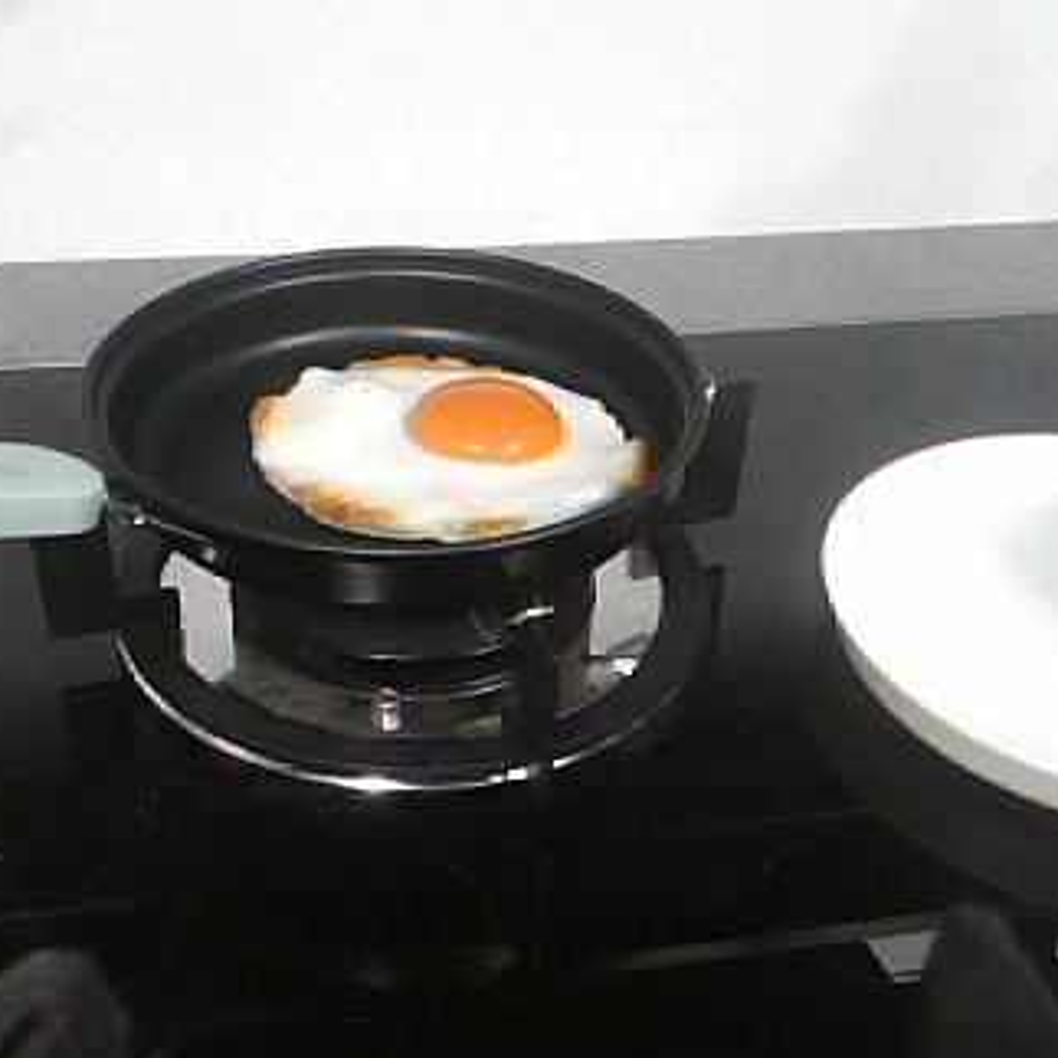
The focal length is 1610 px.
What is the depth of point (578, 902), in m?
0.405
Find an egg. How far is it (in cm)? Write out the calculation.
Position in the image: (397, 443)
Edges: (253, 447), (643, 447)
Size in the image = 643 - 253 = 390 px
Physical size ≈ 10.5 cm
Depth = focal length · physical size / size in the image = 1610 · 10.5 / 390 = 43.3 cm
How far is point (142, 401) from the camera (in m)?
0.445
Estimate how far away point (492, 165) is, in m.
0.699
